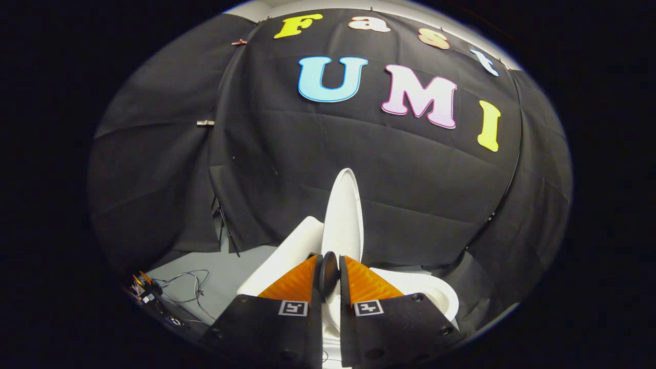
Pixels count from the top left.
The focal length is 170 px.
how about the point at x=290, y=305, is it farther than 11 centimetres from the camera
no
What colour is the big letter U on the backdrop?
The letter U is light blue.
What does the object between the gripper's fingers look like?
A white, elongated oval object
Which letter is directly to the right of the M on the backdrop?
The letter I
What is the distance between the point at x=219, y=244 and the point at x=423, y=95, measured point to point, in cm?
about 175.1 centimetres
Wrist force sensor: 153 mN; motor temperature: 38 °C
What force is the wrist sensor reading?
The wrist force sensor is reading 153 mN.
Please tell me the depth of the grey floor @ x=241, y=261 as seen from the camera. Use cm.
about 95.1 centimetres
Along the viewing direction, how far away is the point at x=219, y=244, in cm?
about 101.9 centimetres
